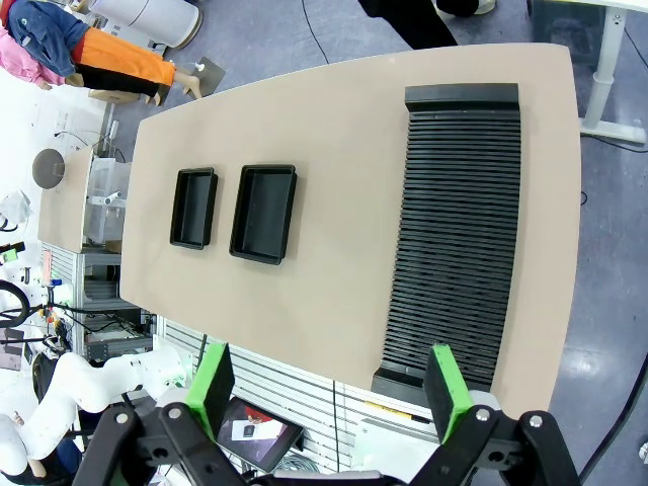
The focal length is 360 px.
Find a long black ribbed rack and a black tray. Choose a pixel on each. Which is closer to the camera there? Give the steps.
Long black ribbed rack: pixel (456, 253), depth ≈ 49.8 cm
Black tray: pixel (266, 187), depth ≈ 72.7 cm
Comparison: 49.8 < 72.7
Closer to the camera: long black ribbed rack
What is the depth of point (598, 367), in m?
1.030
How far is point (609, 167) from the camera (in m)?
1.032
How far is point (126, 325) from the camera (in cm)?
222.1
